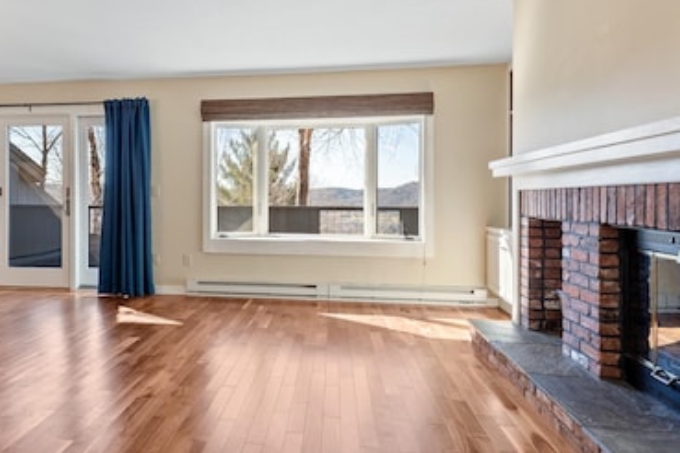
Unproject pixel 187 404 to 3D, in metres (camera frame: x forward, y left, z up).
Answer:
(2.50, 0.76, -0.88)

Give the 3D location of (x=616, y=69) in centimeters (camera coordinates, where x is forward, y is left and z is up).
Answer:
(258, -120, 71)

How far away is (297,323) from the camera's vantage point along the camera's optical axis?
4362 mm

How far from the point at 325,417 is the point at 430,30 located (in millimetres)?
3271

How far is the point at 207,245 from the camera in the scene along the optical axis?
5417mm

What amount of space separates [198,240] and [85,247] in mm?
1396

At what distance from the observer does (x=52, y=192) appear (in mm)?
5542

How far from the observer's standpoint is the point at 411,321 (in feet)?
15.0

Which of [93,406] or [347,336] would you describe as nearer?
[93,406]

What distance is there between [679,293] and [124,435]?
95.3 inches

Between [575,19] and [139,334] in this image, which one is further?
[139,334]

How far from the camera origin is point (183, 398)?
2570 mm

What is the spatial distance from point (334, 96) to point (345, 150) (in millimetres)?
596

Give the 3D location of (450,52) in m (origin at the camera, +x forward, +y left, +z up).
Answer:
(4.94, -0.95, 1.57)

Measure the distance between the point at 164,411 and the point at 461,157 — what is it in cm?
387

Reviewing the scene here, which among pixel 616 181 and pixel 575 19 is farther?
pixel 575 19

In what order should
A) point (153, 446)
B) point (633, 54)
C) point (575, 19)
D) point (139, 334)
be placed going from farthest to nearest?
point (139, 334), point (575, 19), point (633, 54), point (153, 446)

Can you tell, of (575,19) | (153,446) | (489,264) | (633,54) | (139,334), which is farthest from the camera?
(489,264)

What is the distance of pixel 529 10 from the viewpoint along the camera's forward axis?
3.73 m

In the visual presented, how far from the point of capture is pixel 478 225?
535 cm

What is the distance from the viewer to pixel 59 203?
5526 millimetres

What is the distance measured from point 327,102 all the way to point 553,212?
2.65 meters

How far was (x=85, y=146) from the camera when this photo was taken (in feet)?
18.3
